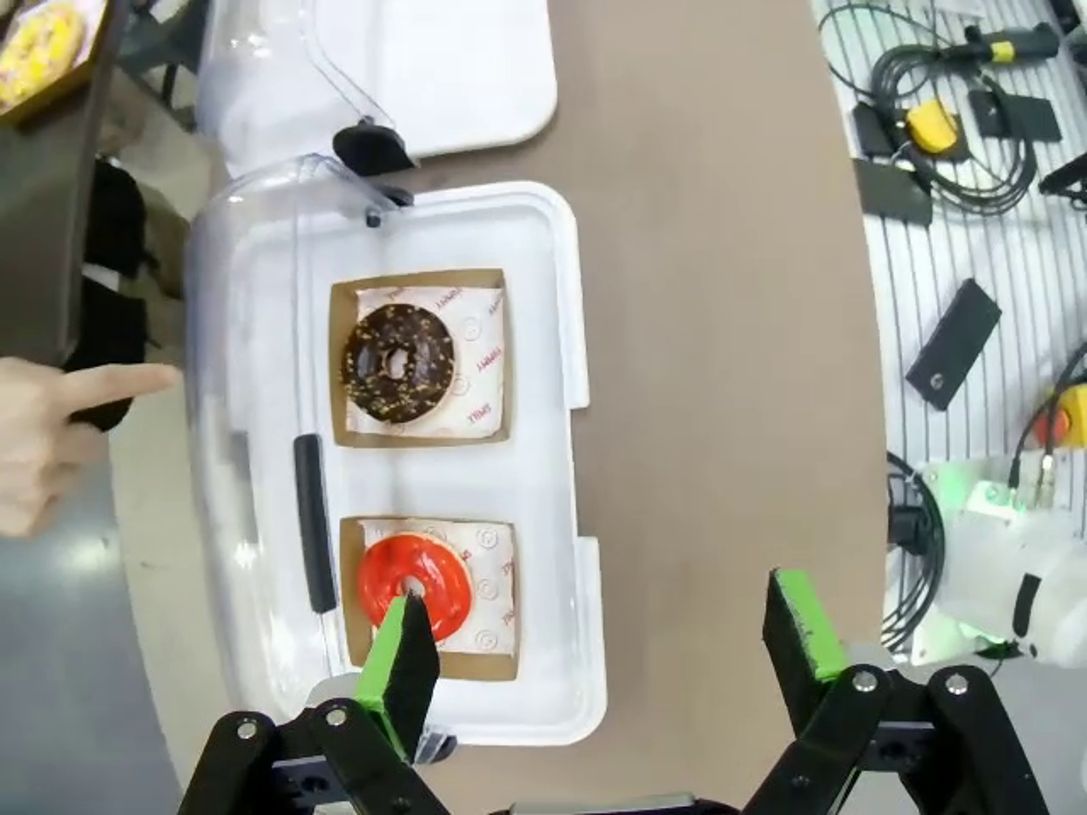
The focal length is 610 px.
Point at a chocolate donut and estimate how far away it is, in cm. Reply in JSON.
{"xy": [394, 398], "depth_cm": 46.0}
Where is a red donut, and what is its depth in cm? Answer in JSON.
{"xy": [401, 556], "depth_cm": 46.4}
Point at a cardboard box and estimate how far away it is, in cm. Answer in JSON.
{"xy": [469, 279], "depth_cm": 46.6}
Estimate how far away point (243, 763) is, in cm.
8.2
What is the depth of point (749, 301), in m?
0.467
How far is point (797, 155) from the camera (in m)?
0.459
